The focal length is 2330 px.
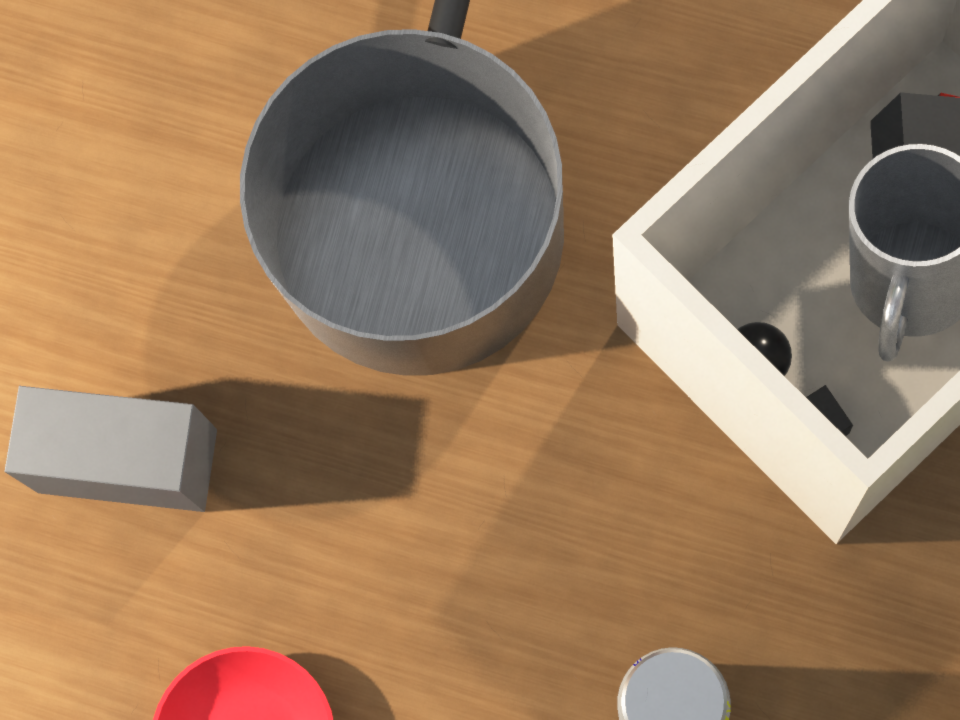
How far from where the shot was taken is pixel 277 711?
1480 mm

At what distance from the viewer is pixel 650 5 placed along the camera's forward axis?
157.0 centimetres

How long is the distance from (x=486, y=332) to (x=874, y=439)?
26.0 cm

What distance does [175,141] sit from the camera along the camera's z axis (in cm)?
157.3

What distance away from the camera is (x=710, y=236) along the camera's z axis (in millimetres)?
1465

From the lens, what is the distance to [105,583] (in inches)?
59.46

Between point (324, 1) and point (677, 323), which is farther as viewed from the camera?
point (324, 1)

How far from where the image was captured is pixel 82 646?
1.502 m

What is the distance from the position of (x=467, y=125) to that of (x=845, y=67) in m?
0.288

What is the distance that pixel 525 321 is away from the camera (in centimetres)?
151.2

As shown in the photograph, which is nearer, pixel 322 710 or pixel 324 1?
pixel 322 710

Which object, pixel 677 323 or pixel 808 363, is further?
pixel 808 363

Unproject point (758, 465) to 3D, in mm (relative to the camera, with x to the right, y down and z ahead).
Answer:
(179, 68, 1494)

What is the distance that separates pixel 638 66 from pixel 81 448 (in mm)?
449

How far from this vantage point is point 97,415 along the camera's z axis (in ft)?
4.751

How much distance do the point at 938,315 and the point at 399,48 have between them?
0.380m

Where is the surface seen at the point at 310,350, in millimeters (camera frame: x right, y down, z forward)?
(-112, -6, 1534)
